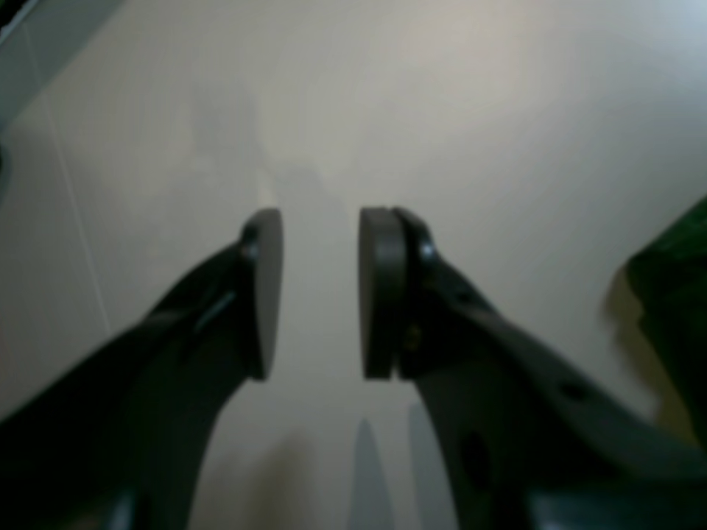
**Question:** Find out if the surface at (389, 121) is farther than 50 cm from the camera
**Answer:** No

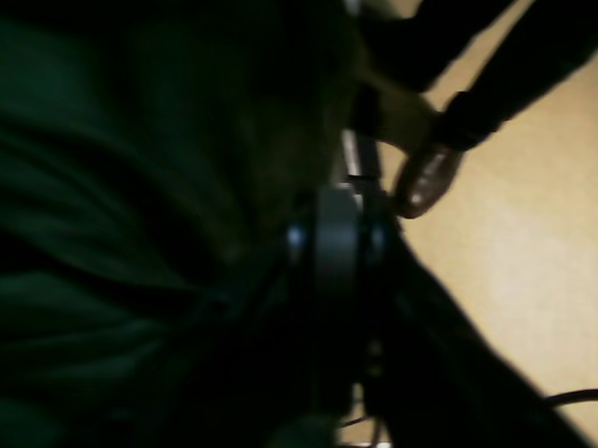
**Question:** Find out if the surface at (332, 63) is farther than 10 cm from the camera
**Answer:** Yes

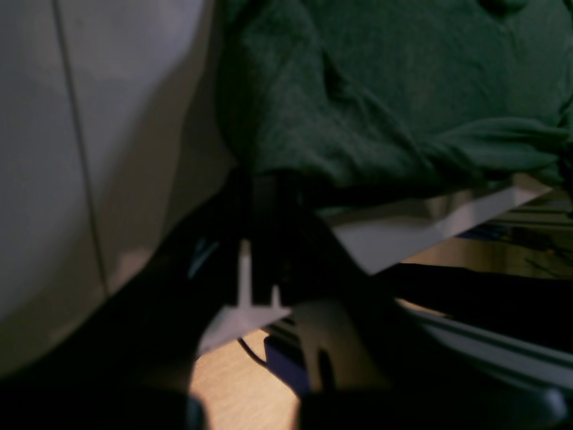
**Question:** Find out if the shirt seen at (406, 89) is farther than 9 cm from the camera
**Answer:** Yes

